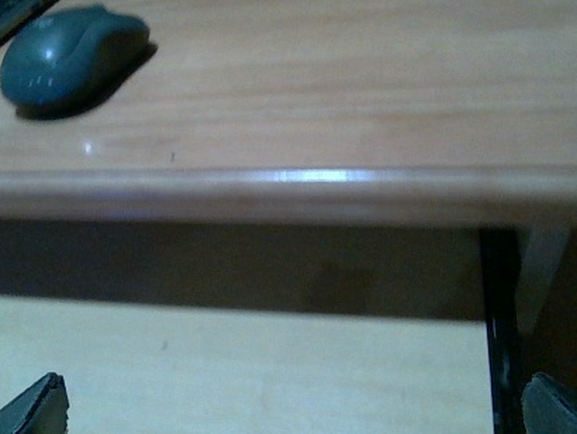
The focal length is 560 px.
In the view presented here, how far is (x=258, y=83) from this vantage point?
11.18 inches

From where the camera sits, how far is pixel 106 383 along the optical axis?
24.6cm

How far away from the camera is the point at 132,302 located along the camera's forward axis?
28.6 centimetres

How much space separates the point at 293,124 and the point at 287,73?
2.01 inches

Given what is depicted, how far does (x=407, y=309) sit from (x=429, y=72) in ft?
0.358

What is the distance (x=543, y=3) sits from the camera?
1.031ft

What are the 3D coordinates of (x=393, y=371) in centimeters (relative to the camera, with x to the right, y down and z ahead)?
(4.4, 6.5, 23.4)

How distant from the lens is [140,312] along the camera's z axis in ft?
0.918

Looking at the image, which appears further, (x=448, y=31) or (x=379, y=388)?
(x=448, y=31)

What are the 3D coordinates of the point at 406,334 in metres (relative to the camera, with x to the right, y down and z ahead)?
(0.052, 0.052, 0.248)

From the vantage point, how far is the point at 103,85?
302 mm

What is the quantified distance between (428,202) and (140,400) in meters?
0.147

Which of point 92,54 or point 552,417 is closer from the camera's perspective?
point 552,417

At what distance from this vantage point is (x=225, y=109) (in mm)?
267

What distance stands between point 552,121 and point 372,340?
11.3cm

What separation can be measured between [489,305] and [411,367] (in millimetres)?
49

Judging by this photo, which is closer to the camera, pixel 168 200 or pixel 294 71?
pixel 168 200

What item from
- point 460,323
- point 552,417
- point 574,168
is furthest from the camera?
point 460,323

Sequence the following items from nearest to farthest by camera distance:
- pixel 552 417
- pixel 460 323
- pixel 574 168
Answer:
1. pixel 552 417
2. pixel 574 168
3. pixel 460 323

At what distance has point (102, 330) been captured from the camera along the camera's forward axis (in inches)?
10.73

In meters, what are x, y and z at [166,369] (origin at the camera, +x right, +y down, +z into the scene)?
(-0.056, 0.070, 0.248)

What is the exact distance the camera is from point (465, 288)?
0.265 m

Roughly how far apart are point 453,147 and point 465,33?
106 millimetres
